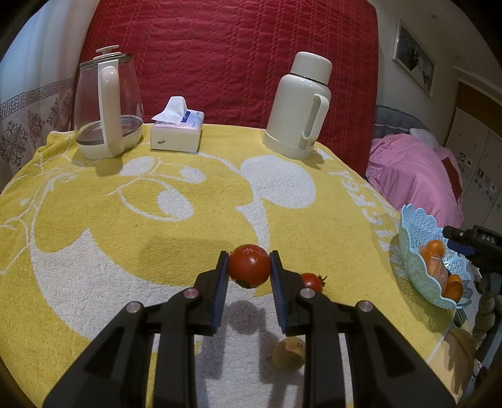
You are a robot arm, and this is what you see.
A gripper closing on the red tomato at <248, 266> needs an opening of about 28 millimeters.
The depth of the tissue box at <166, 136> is 313 millimeters.
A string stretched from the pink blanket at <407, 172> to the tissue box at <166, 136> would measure 1318 millimeters.
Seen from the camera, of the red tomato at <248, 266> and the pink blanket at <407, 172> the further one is the pink blanket.
